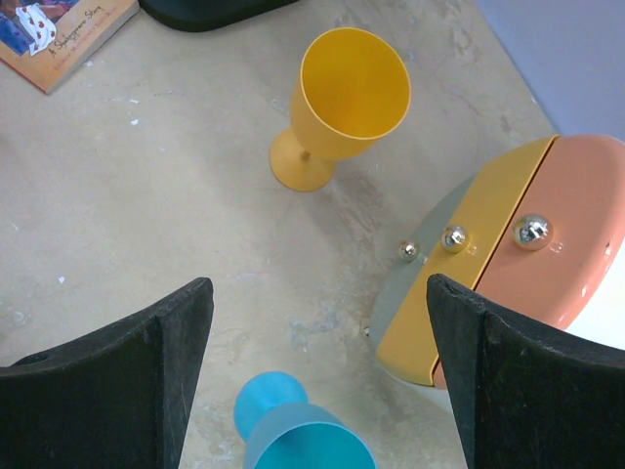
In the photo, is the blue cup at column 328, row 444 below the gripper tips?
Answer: yes
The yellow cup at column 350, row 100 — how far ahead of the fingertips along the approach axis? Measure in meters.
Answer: 0.218
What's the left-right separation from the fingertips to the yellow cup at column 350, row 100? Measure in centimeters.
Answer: right by 2.8
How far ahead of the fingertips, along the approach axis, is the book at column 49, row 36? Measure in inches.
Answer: 11.7
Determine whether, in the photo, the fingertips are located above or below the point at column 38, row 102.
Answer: below
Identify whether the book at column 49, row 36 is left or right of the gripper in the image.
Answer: left
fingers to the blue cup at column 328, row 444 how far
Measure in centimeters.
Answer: 18.3
